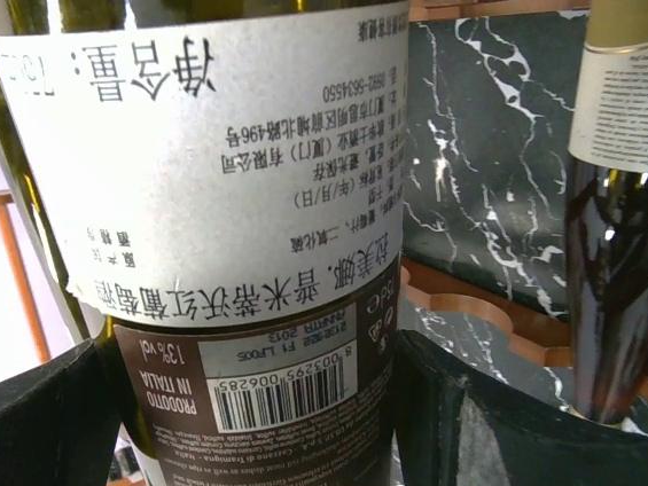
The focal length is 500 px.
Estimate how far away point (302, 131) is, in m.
0.070
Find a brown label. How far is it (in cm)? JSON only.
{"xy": [262, 447], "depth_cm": 9.6}
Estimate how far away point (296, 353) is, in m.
0.087
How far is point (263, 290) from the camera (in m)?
0.080
